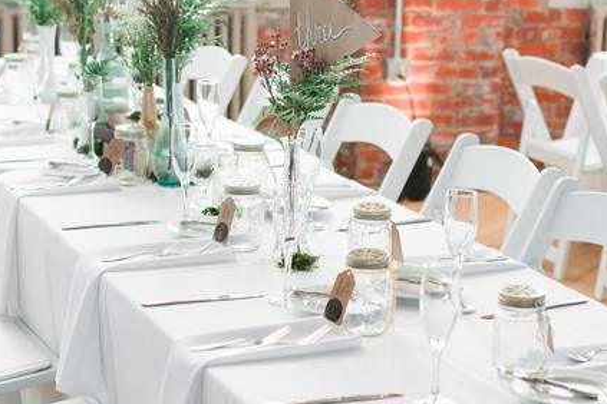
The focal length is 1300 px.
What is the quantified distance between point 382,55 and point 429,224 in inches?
138

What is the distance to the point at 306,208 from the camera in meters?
2.68

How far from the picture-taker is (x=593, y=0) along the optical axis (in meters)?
6.98

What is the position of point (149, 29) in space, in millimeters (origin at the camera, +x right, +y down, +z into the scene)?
(-383, -431, 3243)

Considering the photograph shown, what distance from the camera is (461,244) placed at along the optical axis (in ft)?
7.31

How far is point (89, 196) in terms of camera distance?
127 inches

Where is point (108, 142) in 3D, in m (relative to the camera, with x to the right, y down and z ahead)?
(-0.52, -0.16, 3.51)

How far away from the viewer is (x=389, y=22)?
6401 mm

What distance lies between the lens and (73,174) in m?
3.40

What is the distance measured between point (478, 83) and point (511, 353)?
15.0ft

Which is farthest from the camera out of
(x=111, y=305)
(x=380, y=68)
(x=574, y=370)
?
(x=380, y=68)

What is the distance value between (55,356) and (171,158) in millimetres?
589

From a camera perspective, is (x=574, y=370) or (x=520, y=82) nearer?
(x=574, y=370)

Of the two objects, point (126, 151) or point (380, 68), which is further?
point (380, 68)

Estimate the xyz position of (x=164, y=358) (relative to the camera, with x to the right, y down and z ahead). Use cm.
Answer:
(-24, 28, 232)

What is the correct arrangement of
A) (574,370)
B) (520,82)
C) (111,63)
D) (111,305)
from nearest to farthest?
(574,370)
(111,305)
(111,63)
(520,82)

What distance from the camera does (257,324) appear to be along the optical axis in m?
2.33

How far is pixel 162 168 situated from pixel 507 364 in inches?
58.4

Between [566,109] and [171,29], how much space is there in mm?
4290

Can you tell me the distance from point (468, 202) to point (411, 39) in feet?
13.7

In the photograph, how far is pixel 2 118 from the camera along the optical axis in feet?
13.7

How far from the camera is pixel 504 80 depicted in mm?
6826

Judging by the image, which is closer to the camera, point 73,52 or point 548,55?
point 73,52
